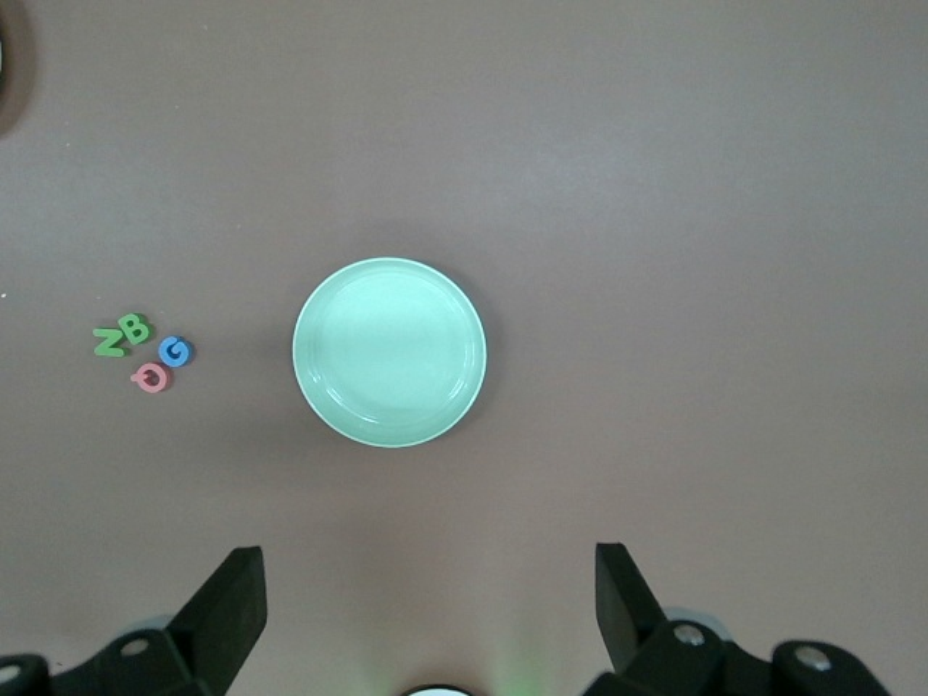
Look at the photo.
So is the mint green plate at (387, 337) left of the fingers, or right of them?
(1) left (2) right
1
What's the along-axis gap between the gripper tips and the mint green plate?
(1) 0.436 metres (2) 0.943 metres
1
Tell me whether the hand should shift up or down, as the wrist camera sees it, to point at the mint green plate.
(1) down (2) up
2
